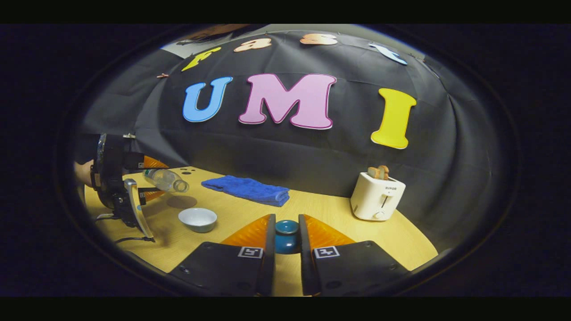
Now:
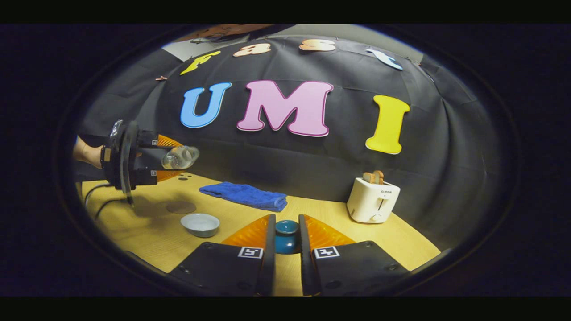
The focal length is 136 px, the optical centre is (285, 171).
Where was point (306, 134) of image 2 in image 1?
[309, 127]
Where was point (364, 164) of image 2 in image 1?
[369, 158]
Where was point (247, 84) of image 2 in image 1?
[248, 78]
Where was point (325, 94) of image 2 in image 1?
[328, 86]
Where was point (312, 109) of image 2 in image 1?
[314, 101]
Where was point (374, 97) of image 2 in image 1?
[380, 90]
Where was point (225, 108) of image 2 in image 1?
[227, 102]
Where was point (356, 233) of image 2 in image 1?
[357, 232]
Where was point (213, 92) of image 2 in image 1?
[214, 86]
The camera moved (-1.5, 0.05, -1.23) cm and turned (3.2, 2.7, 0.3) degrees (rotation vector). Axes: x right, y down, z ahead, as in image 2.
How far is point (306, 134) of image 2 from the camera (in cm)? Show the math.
Match in image 1: (309, 127)
Lens distortion: too large to triangulate
Depth ≈ 49.8 cm
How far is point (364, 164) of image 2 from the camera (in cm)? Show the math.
Match in image 1: (369, 158)
Lens distortion: too large to triangulate
Depth ≈ 48.4 cm
